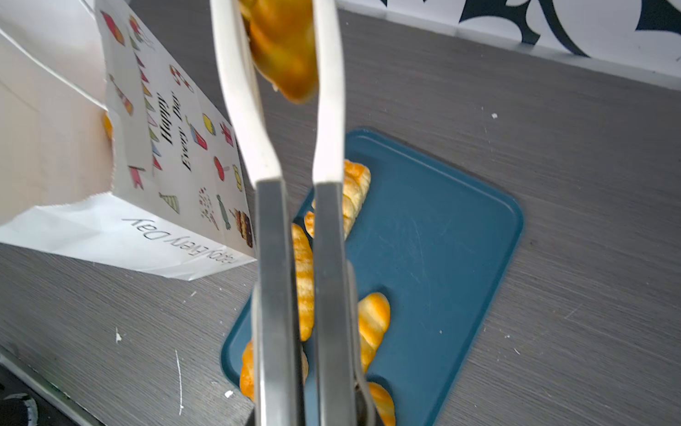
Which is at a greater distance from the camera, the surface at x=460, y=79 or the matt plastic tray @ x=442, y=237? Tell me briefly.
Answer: the surface at x=460, y=79
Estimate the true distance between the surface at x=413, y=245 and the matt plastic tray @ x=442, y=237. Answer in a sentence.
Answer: The distance is about 39mm.
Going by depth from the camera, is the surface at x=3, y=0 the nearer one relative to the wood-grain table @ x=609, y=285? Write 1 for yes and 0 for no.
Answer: 1
